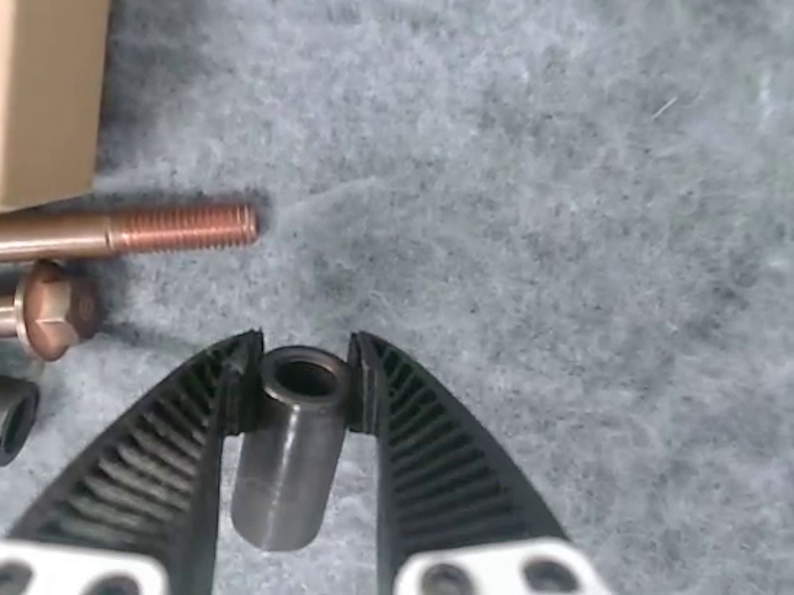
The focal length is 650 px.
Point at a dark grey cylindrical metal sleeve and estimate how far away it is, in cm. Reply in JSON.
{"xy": [290, 457], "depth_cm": 11.6}
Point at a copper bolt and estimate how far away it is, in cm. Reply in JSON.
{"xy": [50, 312], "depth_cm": 13.2}
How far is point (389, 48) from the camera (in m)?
0.138
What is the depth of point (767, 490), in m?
0.146
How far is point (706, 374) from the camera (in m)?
0.143
